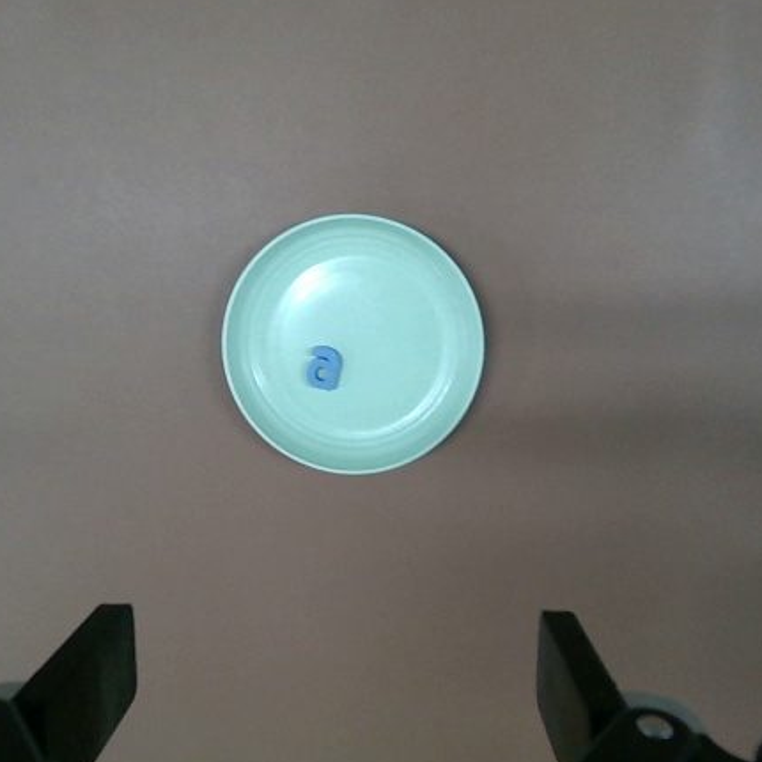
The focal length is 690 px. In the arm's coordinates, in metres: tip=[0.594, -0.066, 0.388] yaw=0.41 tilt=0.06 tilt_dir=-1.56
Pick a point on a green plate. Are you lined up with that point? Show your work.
Green plate: at (353, 346)
Where the gripper would land: (380, 392)
Gap right in the image ≈ -0.020 m
Gap up in the image ≈ 0.038 m
Image right, in the arm's axes = (cos(yaw), sin(yaw)) = (cos(0.41), sin(0.41)) = (0.917, 0.399)
Image up, in the arm's axes = (-sin(yaw), cos(yaw)) = (-0.399, 0.917)
Move = gap right * image right + gap up * image up = -0.020 * (0.917, 0.399) + 0.038 * (-0.399, 0.917) = (-0.034, 0.027) m
New position = tip + move = (0.594, -0.066) + (-0.034, 0.027) = (0.560, -0.039) m
Length of the move = sqrt((-0.034)^2 + 0.027^2) = 0.043 m
Lined up (within 0.02 m)? 0.043 >= 0.02, so no
